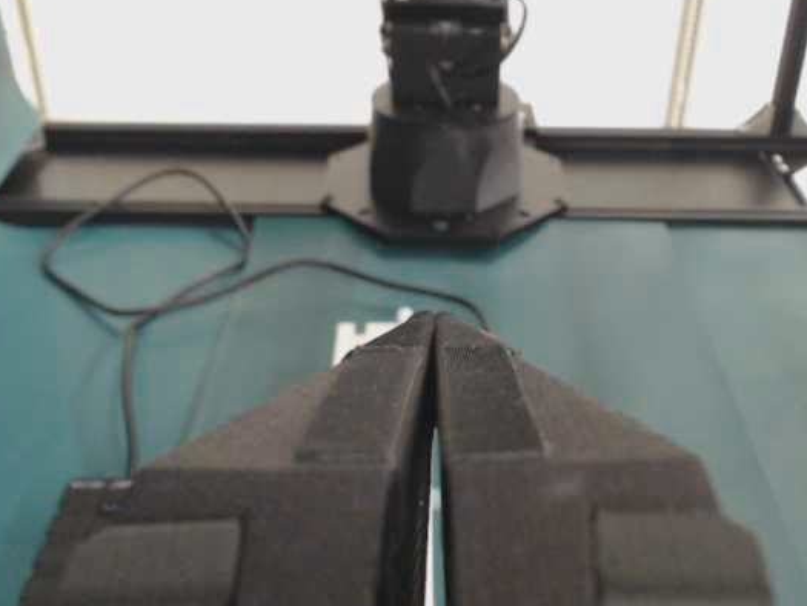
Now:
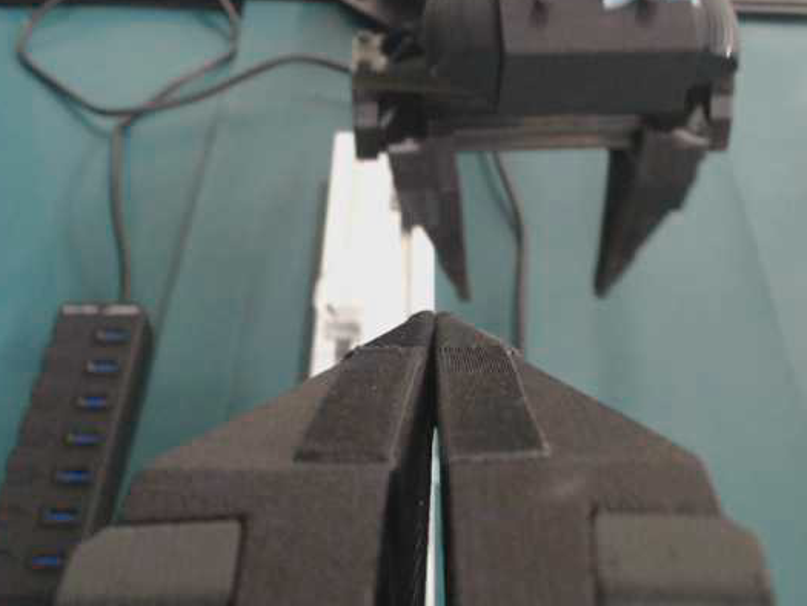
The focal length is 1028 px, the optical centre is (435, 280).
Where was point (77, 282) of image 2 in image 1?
[85, 464]
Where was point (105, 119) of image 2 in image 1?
[119, 319]
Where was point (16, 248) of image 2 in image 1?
[27, 434]
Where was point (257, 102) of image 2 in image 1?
[264, 302]
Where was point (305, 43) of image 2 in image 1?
[310, 252]
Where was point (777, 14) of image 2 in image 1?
[745, 221]
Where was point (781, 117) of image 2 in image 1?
[757, 308]
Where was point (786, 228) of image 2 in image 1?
[770, 404]
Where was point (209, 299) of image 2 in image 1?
hidden
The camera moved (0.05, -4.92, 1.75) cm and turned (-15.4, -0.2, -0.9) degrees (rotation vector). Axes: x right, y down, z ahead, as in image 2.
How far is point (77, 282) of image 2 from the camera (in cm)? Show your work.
Match in image 1: (85, 464)
Lens distortion: small
Corrected for the turn = (85, 464) rotated by (15.4, 0.2, 0.9) degrees = (92, 180)
Disparity in y = 180 − 282 = -102 px
Pixels from centre = 180 − 280 = -100 px
Depth = (focal length × move down − pixels from centre × move ahead) ÷ disparity = (1028 × (-4.92) − (-100) × 1.75) ÷ (-102) = (-5057.76 − (-175)) ÷ (-102) = -4882.76 ÷ (-102) = 47.9 cm
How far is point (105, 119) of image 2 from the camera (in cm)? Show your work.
Match in image 1: (119, 319)
Lens distortion: small
Corrected for the turn = (119, 319) rotated by (15.4, 0.2, 0.9) degrees = (116, 33)
Disparity in y = 33 − 119 = -86 px
Pixels from centre = 33 − 280 = -247 px
Depth = (focal length × move down − pixels from centre × move ahead) ÷ disparity = (1028 × (-4.92) − (-247) × 1.75) ÷ (-86) = (-5057.76 − (-432.25)) ÷ (-86) = -4625.51 ÷ (-86) = 53.8 cm
